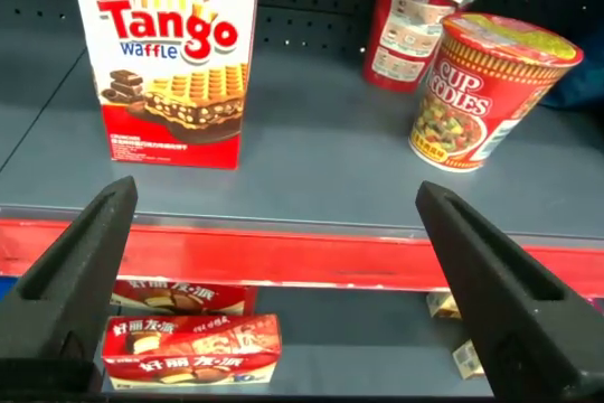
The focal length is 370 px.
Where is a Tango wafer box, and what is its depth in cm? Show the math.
Pixel: (169, 45)
Edge pixels: (95, 84), (246, 84)
Size in the image = 246 - 95 = 151 px
Actual size ≈ 9.9 cm
Depth = focal length × actual size / size in the image = 370 × 9.9 / 151 = 24.3 cm
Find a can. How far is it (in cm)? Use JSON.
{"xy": [502, 61], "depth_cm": 25.5}
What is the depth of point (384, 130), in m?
0.369
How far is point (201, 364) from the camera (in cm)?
51.3
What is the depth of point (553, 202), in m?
0.310
